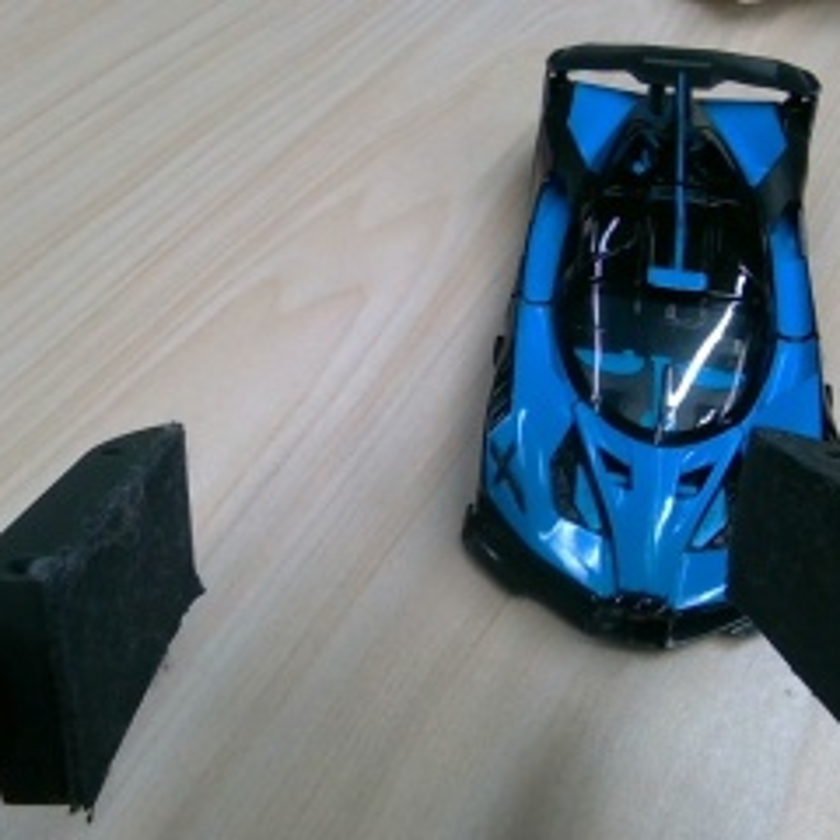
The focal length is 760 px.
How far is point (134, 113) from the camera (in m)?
0.25
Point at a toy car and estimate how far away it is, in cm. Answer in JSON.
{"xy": [656, 355], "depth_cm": 15.2}
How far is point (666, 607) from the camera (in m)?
0.14
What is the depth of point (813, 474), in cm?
8.1
